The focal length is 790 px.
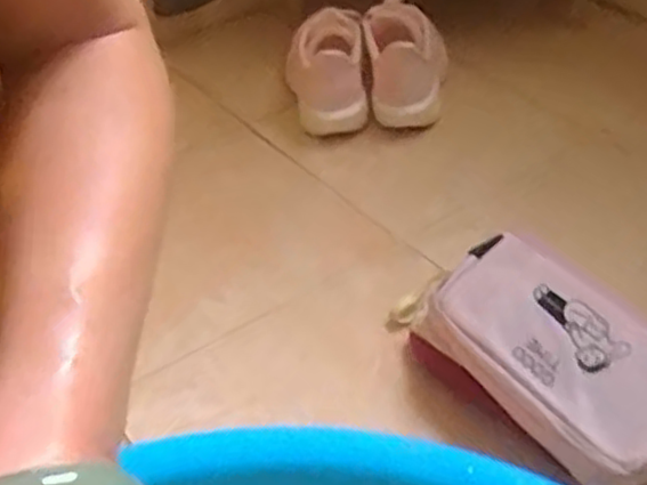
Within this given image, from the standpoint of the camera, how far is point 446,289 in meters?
0.60

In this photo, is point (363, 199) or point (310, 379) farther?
point (363, 199)

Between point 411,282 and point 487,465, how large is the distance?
372mm

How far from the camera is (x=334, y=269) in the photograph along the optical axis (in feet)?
2.47

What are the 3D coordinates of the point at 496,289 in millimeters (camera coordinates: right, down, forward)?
(132, 35, 589)

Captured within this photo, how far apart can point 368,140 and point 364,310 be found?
26.0 cm

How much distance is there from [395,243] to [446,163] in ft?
0.41

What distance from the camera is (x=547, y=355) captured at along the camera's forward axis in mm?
545

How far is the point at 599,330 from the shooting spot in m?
0.54

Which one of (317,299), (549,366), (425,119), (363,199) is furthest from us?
(425,119)

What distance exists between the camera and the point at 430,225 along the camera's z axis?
763mm

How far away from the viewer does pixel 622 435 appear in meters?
0.49

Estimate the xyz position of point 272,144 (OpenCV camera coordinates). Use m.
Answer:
(-0.057, -0.115, 0.929)

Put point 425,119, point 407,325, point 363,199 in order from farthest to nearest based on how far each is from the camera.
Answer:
point 425,119 → point 363,199 → point 407,325

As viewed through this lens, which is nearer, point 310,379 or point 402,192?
point 310,379

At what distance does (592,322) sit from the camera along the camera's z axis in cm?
54.5

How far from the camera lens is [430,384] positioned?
60.7 cm

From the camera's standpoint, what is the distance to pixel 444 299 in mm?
592

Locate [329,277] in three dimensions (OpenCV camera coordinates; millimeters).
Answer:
(7, 33, 747)

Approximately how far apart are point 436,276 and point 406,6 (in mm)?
375

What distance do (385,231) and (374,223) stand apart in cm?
1.6
